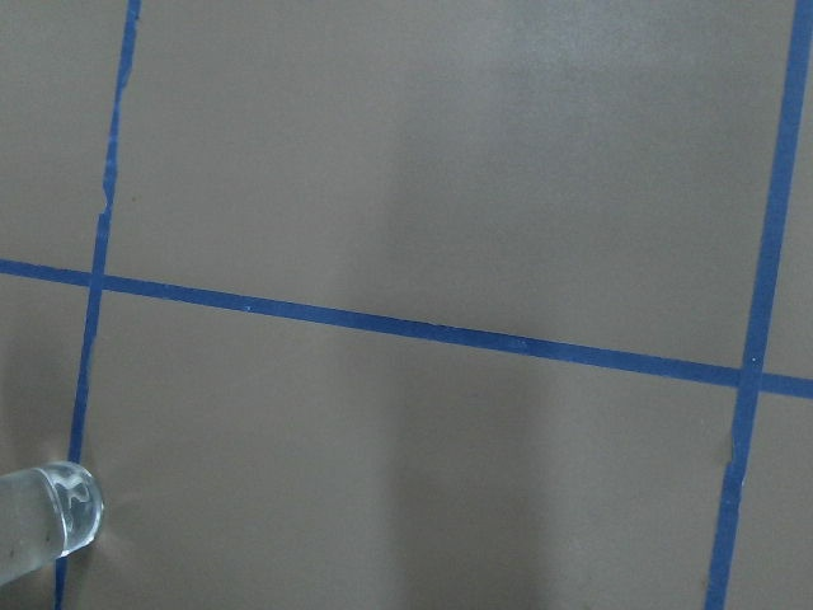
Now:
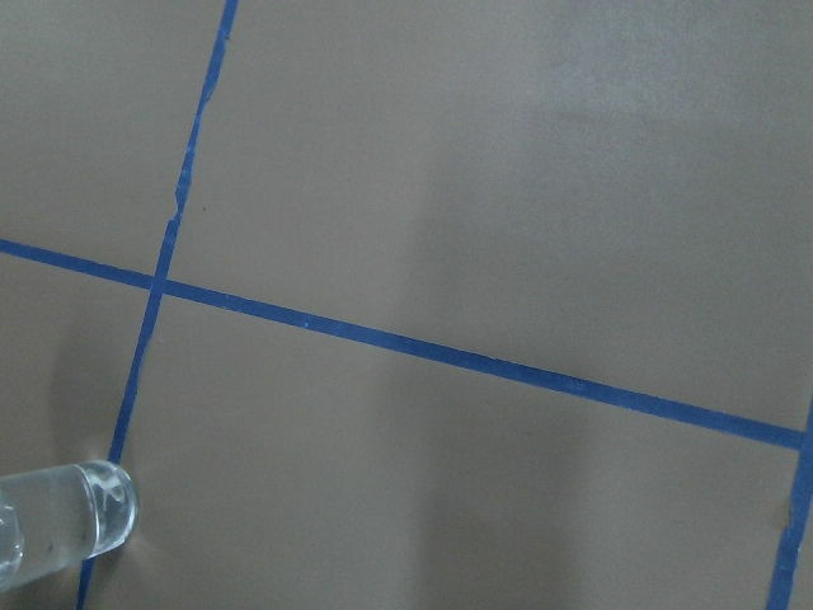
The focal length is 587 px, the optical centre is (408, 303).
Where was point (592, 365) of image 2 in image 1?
[532, 322]
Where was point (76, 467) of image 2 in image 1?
[37, 469]
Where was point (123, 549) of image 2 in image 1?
[94, 545]
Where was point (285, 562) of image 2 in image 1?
[252, 542]
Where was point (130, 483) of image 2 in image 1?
[92, 481]
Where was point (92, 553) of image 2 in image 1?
[62, 552]
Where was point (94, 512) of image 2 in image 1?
[59, 513]
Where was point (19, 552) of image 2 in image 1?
out of view
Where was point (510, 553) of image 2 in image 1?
[466, 512]
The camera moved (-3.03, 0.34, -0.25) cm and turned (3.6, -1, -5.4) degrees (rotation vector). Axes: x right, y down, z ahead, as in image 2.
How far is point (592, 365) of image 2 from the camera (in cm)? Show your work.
In image 1: (532, 322)
Lens distortion: small
Corrected for the turn = (532, 322) rotated by (-3.6, 1, 5.4) degrees = (539, 371)
Disparity in x = 539 - 592 = -53 px
Pixels from centre = 539 - 408 = 131 px
Depth = (focal length * move right - pixels from centre * move ahead) / disparity = (587 * (-3.03) - 131 * (-0.25)) / (-53) = (-1778.61 - (-32.75)) / (-53) = -1745.86 / (-53) = 32.9 cm
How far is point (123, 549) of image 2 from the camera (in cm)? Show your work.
In image 1: (94, 545)
Lens distortion: small
Corrected for the turn = (94, 545) rotated by (-3.6, 1, 5.4) degrees = (75, 556)
Disparity in x = 75 - 123 = -48 px
Pixels from centre = 75 - 408 = -333 px
Depth = (focal length * move right - pixels from centre * move ahead) / disparity = (587 * (-3.03) - (-333) * (-0.25)) / (-48) = (-1778.61 - 83.25) / (-48) = -1861.86 / (-48) = 38.8 cm
